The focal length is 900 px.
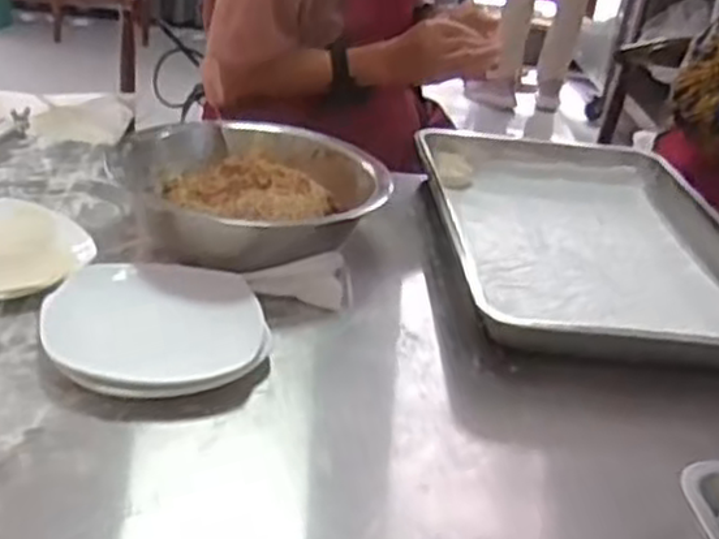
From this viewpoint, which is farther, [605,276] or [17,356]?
[605,276]

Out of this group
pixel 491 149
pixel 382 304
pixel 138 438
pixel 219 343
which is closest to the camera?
pixel 138 438

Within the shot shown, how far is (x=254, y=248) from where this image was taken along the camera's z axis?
0.85 metres

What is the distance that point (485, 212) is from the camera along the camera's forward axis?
109.1cm

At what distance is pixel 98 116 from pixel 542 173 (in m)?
0.77

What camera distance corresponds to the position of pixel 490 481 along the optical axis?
67.9 centimetres

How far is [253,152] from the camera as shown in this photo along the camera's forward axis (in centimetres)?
100.2

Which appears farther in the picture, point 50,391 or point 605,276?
point 605,276

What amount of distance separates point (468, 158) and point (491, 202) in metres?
0.10

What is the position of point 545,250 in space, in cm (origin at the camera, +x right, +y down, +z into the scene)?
(21.1, -2.2, 103.3)

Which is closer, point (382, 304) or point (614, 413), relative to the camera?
point (614, 413)

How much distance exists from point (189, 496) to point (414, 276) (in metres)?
0.42

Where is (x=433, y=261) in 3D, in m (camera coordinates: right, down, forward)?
(0.081, -0.009, 0.992)

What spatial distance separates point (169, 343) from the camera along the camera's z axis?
0.72 metres

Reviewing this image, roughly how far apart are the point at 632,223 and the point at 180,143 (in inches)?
21.91

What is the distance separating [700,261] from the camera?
3.476ft

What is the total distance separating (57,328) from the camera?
2.348 ft

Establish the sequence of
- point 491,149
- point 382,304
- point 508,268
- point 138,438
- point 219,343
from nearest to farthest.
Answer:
point 138,438, point 219,343, point 382,304, point 508,268, point 491,149

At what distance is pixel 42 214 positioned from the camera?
90.0 centimetres

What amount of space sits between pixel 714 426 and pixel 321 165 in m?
0.49

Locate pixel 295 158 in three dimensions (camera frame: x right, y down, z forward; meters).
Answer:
(-0.074, -0.127, 1.020)

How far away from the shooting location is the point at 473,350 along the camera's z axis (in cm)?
83.3

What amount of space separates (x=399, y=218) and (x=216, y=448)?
0.52 metres
